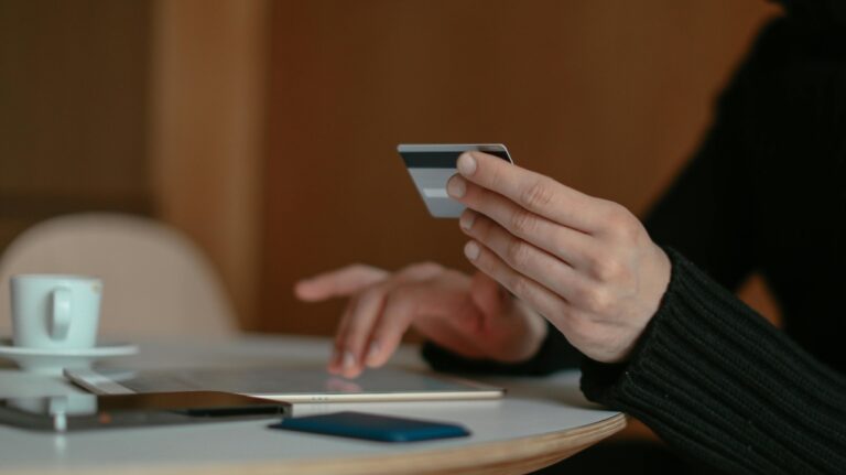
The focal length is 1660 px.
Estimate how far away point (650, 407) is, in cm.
106.6
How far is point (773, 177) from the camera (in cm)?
147.3
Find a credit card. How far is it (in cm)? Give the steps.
Location: (441, 171)
Edge pixels: (414, 184), (500, 143)
Apparent size = sqrt((500 - 414)**2 + (184 - 143)**2) = 95 px
Actual size ~ 6.0 cm
Distance from the camera = focal length * actual size / apparent size = 1660 * 6.0 / 95 = 104.8 cm
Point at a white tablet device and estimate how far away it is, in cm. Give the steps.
Location: (283, 384)
Edge pixels: (65, 374), (501, 390)
Apparent size = sqrt((501 - 65)**2 + (390 - 374)**2) = 436 px
Actual size ~ 29.6 cm
Distance from the camera = focal length * actual size / apparent size = 1660 * 29.6 / 436 = 112.7 cm
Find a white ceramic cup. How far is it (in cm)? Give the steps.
Location: (55, 311)
Edge pixels: (12, 311), (99, 311)
Apparent size = 99 - 12 = 87 px
Actual size ~ 6.5 cm
Distance from the camera = focal length * actual size / apparent size = 1660 * 6.5 / 87 = 124.0 cm
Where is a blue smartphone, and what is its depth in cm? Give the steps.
Location: (372, 427)
Edge pixels: (271, 424), (469, 433)
Apparent size = sqrt((469 - 271)**2 + (433 - 424)**2) = 198 px
Actual size ~ 11.0 cm
Distance from the camera = focal length * actual size / apparent size = 1660 * 11.0 / 198 = 92.2 cm
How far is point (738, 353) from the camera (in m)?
1.081
